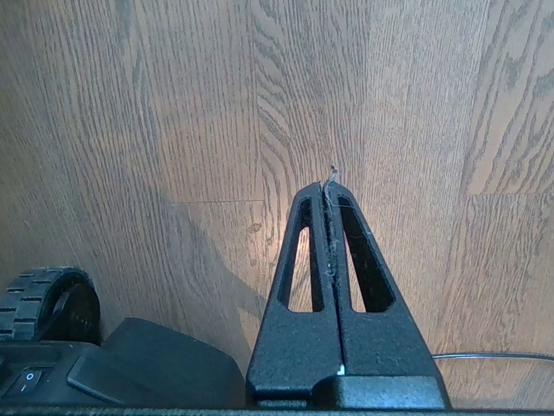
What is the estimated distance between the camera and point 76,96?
0.436 meters

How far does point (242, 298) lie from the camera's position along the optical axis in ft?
1.766

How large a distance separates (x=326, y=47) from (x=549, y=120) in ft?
0.887

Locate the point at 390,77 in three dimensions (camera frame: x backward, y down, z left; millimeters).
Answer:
(-404, -143, -126)

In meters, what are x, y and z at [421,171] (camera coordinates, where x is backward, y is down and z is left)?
(-0.444, -0.043, -0.176)

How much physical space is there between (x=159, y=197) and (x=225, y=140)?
0.383ft

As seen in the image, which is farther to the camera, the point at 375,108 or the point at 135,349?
the point at 135,349

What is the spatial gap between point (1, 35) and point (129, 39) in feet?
0.455

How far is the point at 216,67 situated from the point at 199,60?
0.019 m

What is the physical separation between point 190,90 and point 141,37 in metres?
0.072

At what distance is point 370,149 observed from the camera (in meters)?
0.437

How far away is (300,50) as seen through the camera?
40.0 cm

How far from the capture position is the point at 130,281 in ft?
1.768

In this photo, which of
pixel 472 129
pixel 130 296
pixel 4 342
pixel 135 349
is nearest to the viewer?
pixel 4 342

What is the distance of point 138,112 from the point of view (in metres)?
0.440

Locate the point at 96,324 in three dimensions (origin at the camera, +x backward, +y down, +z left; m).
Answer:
(-0.524, 0.162, 0.252)

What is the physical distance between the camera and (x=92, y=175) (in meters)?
0.476

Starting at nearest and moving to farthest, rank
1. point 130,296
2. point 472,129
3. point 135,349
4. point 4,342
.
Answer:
point 4,342 → point 472,129 → point 135,349 → point 130,296

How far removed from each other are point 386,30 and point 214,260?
1.157 ft

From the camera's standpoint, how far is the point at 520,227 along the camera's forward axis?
46.5 centimetres

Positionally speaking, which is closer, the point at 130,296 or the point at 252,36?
the point at 252,36

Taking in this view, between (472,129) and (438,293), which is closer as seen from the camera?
(472,129)

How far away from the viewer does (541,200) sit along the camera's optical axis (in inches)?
17.70
